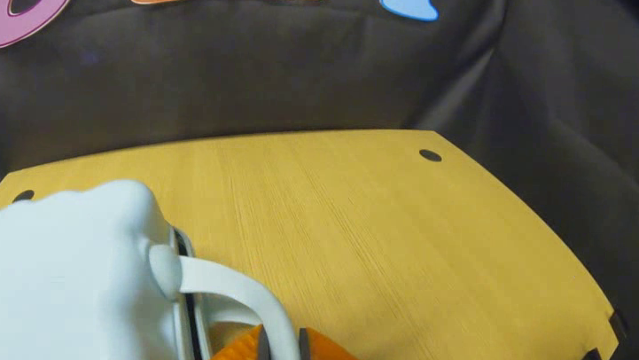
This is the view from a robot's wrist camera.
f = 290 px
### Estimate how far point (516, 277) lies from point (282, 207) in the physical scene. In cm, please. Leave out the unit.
36.9

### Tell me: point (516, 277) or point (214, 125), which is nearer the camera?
point (516, 277)

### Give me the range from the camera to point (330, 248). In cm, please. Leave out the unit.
32.0

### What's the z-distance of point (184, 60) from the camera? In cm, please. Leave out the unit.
41.5

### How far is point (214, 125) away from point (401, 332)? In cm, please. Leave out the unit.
50.2

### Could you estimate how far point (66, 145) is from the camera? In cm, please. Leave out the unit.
40.1

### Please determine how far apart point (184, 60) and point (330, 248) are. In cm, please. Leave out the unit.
42.1

